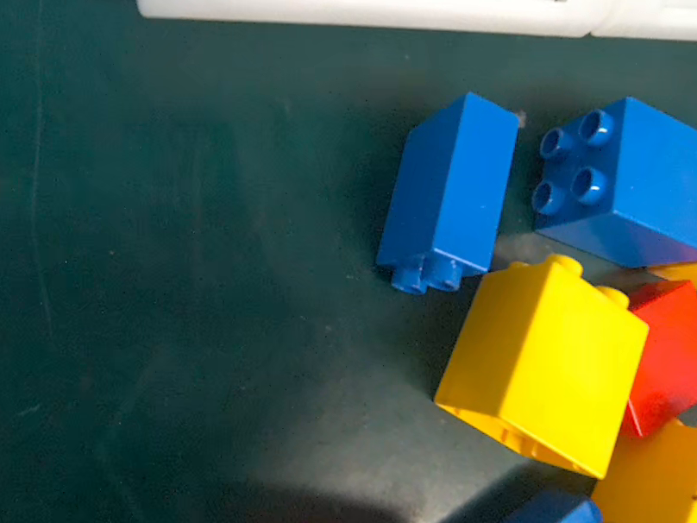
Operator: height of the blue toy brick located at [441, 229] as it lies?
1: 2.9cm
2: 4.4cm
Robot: 1
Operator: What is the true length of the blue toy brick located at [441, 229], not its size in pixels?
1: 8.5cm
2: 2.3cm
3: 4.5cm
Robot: 3
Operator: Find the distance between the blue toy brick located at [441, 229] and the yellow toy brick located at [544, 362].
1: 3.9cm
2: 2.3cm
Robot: 1
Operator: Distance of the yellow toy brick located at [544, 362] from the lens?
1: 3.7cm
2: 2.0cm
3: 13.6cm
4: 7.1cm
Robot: 3
